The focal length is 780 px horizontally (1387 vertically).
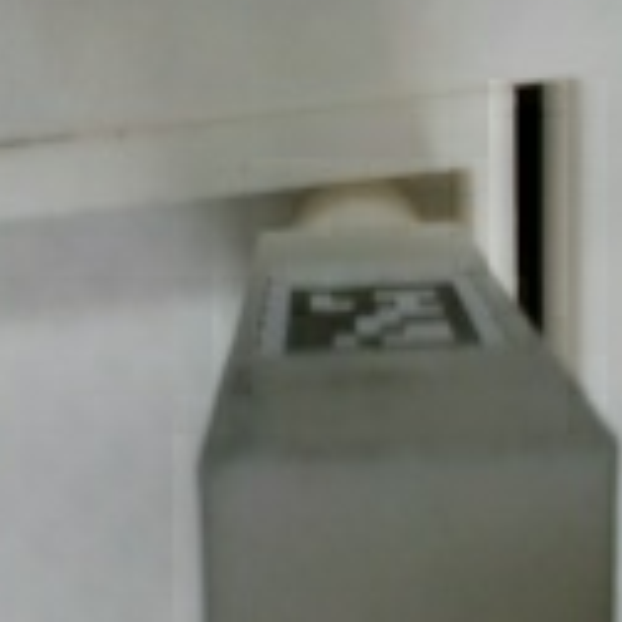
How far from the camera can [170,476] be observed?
15.6cm

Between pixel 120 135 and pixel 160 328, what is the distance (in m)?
0.035

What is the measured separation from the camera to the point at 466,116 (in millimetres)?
116

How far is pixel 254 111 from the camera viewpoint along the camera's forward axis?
4.68 inches

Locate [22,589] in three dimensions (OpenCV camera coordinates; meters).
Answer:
(-0.059, 0.032, 0.162)

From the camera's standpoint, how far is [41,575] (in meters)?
0.162

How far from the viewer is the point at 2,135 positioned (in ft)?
0.400

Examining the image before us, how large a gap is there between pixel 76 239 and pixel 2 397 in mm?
24

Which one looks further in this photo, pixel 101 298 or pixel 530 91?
pixel 101 298

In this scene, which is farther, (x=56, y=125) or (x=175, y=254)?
(x=175, y=254)

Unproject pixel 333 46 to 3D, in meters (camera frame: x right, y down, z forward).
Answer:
(0.003, -0.022, 0.116)

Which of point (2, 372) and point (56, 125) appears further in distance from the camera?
point (2, 372)

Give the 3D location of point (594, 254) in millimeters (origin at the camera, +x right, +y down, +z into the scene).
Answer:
(43, -5, 117)

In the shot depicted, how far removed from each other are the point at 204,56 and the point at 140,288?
0.042m

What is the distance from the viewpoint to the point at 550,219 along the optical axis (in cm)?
12.0

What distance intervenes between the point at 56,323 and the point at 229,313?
3.4 centimetres

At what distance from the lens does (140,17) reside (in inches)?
4.65

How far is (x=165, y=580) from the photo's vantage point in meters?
0.160

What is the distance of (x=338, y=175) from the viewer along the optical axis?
0.119 metres

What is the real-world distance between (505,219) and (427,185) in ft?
0.043
